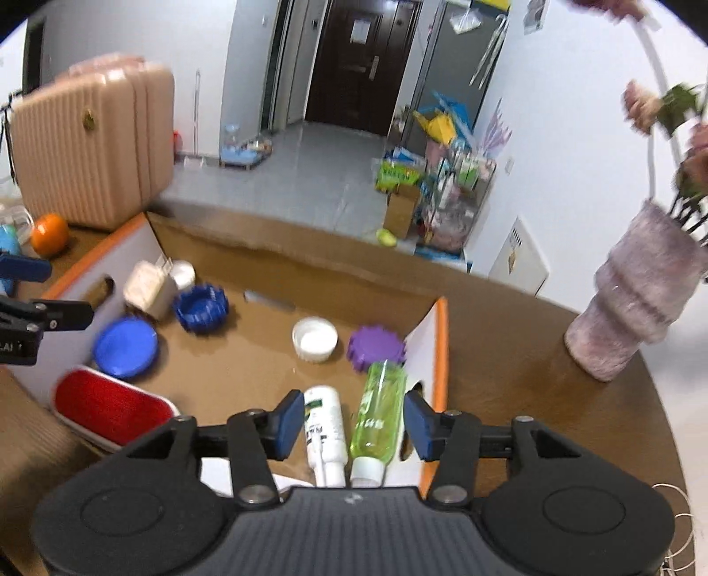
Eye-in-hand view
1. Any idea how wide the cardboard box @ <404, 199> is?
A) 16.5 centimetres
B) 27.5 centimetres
A
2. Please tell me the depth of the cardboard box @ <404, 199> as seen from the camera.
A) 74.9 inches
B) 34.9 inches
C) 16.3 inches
A
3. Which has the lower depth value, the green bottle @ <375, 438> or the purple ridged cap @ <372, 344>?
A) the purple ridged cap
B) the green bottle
B
